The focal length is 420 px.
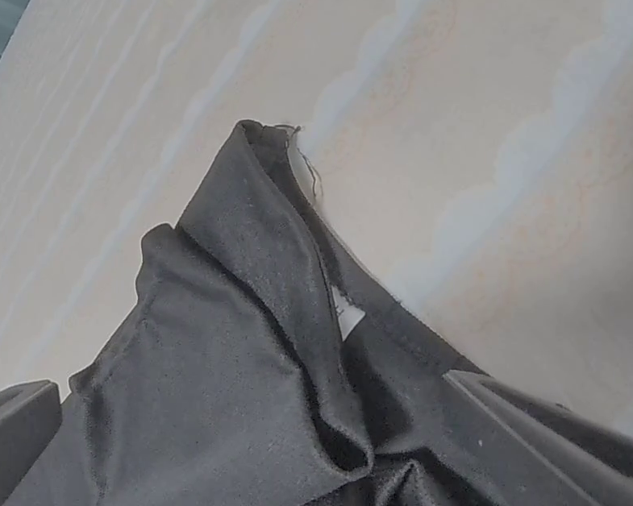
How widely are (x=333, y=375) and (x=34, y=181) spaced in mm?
425

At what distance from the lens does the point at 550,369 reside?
0.109 meters

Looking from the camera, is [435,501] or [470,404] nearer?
[470,404]

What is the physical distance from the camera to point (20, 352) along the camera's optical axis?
333mm

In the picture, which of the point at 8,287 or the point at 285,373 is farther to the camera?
the point at 8,287

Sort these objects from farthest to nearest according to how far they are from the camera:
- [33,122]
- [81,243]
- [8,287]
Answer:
[33,122], [8,287], [81,243]

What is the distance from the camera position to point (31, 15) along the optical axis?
74.7 cm

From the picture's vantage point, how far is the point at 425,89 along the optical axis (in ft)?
0.465

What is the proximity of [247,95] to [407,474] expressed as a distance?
175 millimetres

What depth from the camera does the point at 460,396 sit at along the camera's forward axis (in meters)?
0.090

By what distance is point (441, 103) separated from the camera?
138 millimetres

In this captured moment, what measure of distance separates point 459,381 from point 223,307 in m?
0.098

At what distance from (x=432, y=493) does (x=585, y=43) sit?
13.6 centimetres

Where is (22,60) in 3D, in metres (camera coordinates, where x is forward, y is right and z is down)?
(0.647, -0.586, -0.376)

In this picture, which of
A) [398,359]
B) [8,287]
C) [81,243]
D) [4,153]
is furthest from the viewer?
[4,153]

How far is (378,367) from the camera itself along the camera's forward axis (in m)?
0.130

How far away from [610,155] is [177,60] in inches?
9.68

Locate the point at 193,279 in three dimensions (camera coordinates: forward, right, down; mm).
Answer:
(171, -51, 12)

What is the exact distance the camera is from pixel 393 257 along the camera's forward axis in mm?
142

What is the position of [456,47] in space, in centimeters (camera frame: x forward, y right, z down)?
(13.6, 5.2, -7.0)

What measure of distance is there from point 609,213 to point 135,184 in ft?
0.809

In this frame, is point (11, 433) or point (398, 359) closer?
point (11, 433)

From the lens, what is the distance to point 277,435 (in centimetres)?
12.5
